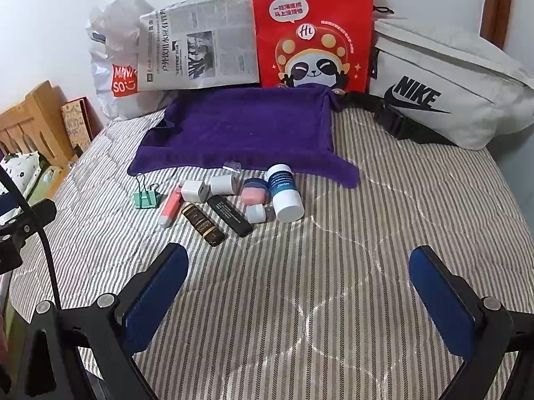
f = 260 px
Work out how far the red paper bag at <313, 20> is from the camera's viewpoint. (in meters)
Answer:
I'd estimate 0.436 m.
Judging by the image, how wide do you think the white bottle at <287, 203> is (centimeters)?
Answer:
I'd say 3.4 cm.
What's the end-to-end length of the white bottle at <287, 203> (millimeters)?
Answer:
It comes to about 81 mm.
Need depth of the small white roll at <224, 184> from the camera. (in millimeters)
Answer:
It's roughly 349 mm from the lens.
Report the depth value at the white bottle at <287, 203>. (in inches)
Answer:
About 12.2 in.
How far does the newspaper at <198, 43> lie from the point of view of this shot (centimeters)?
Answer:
Approximately 47.8 cm.
